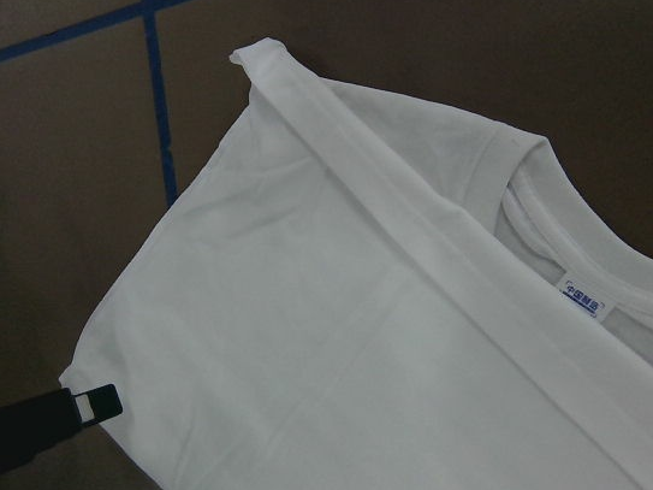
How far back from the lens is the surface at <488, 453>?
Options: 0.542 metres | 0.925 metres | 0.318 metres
0.318 metres
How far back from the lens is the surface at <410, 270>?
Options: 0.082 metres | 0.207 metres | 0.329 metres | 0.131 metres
0.329 metres
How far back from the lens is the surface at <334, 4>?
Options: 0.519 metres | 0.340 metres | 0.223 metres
0.340 metres
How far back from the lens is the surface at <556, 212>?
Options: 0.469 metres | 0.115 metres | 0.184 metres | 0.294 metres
0.294 metres
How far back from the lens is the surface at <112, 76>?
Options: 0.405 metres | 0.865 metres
0.405 metres
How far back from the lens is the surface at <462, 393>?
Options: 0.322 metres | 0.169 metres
0.322 metres
